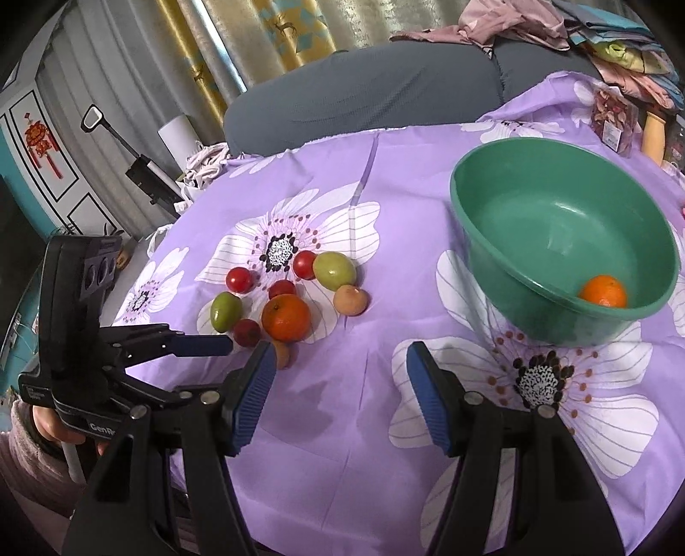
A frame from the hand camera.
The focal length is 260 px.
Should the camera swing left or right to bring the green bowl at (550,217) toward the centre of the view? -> right
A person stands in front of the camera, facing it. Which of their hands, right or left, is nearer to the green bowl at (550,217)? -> left
